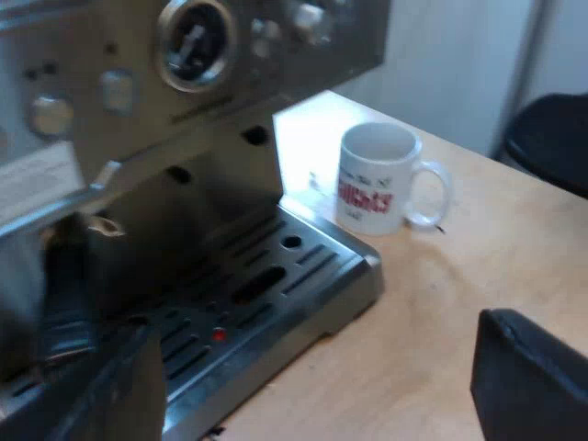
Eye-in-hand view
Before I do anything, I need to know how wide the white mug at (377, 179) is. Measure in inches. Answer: ~4.4 in
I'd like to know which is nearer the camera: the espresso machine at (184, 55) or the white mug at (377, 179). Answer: the espresso machine
